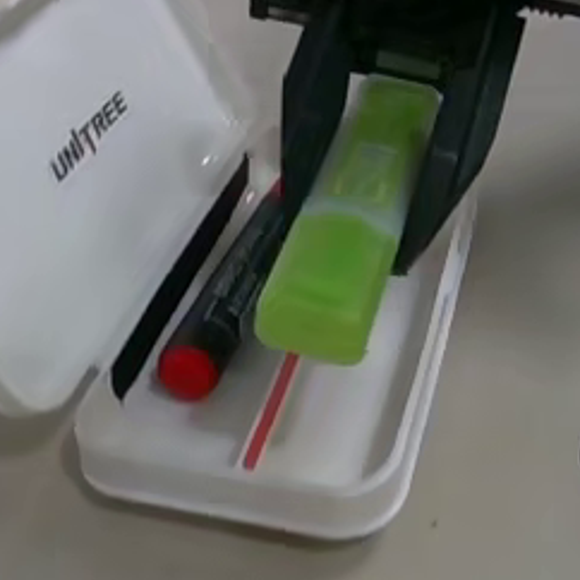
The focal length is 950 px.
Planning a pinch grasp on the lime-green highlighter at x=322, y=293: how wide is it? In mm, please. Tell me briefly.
24mm, roughly.
